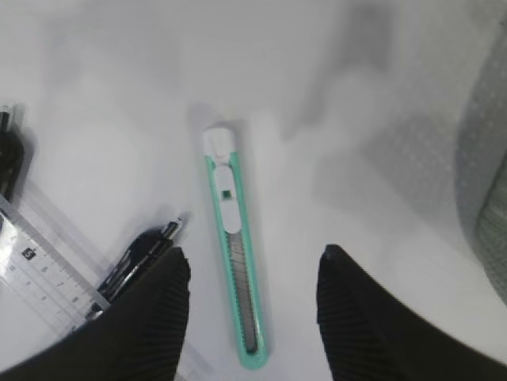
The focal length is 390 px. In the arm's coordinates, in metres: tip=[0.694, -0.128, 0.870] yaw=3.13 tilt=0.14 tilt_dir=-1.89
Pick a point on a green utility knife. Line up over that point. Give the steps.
Green utility knife: at (223, 162)
Going straight down, the gripper lands at: (242, 188)
Gap right in the picture: about -0.009 m
Gap up in the picture: about 0.014 m
Picture right, in the arm's axes = (cos(yaw), sin(yaw)) = (cos(3.13), sin(3.13)) = (-1.000, 0.012)
Picture up, in the arm's axes = (-sin(yaw), cos(yaw)) = (-0.012, -1.000)
Move = gap right * picture right + gap up * picture up = -0.009 * (-1.000, 0.012) + 0.014 * (-0.012, -1.000) = (0.009, -0.014) m
Goal = tip + move = (0.694, -0.128) + (0.009, -0.014) = (0.703, -0.142) m
Distance to move = sqrt(0.009^2 + (-0.014)^2) = 0.017 m
Already lined up (within 0.02 m)? 0.017 < 0.02, so yes
